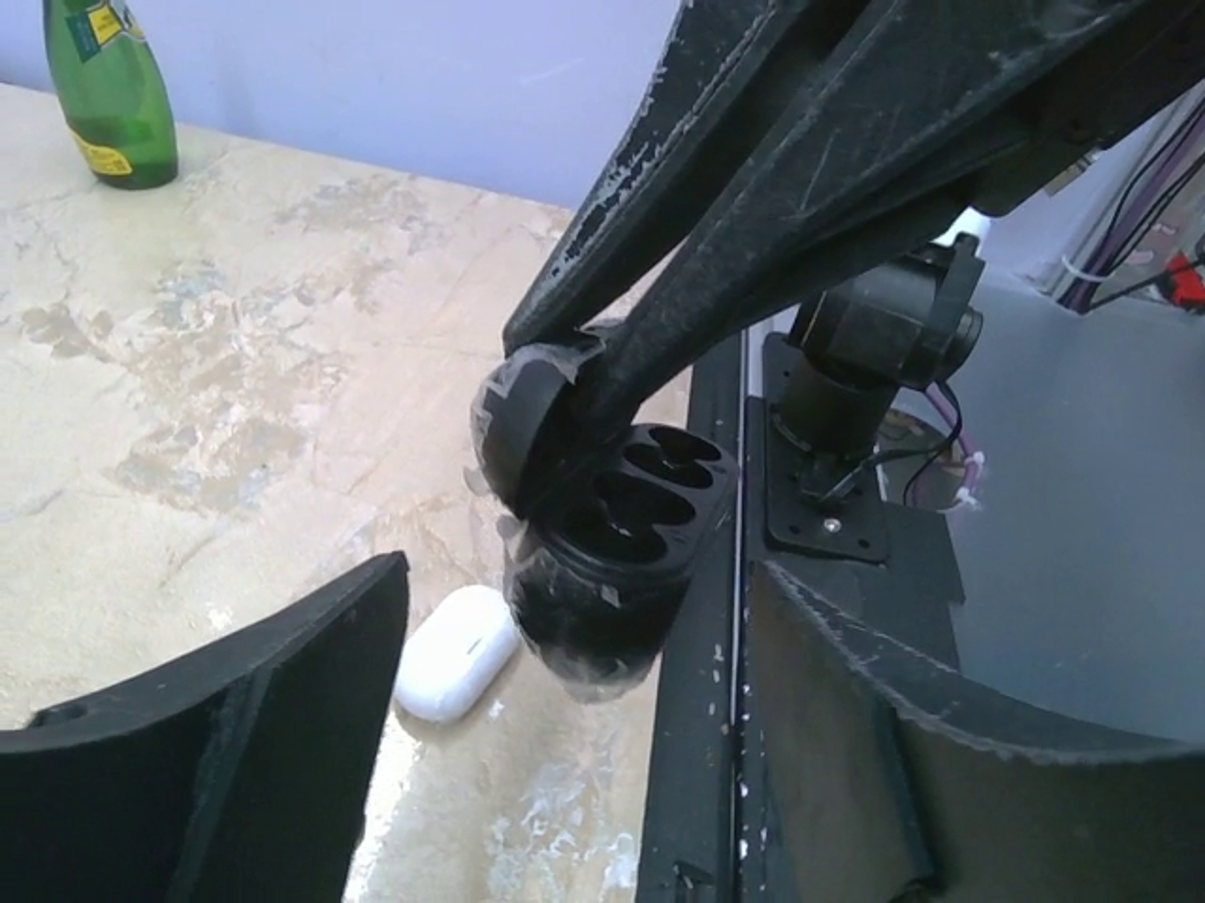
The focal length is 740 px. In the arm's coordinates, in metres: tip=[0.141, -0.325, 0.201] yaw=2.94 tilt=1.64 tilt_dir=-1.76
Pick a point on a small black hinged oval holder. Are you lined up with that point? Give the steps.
Small black hinged oval holder: pixel (631, 518)
Where the gripper would land if lowered vertically: (573, 578)
Offset right in the picture ≈ 0.006 m
Offset up in the picture ≈ -0.019 m, after correcting for the viewing angle (in raw pixels, the point is above the landing spot)
Picture right, in the arm's axes = (cos(yaw), sin(yaw)) = (cos(2.94), sin(2.94)) = (-0.980, 0.200)
Picture up, in the arm's axes = (-sin(yaw), cos(yaw)) = (-0.200, -0.980)
Move = offset right × picture right + offset up × picture up = 0.006 × (-0.980, 0.200) + (-0.019) × (-0.200, -0.980) = (-0.002, 0.020) m
Goal = tip + move = (0.141, -0.325) + (-0.002, 0.020) = (0.139, -0.305) m
Distance to move = √((-0.002)² + 0.020²) = 0.02010 m
Lined up (within 0.02 m)? 0.02010 ≥ 0.02, so no
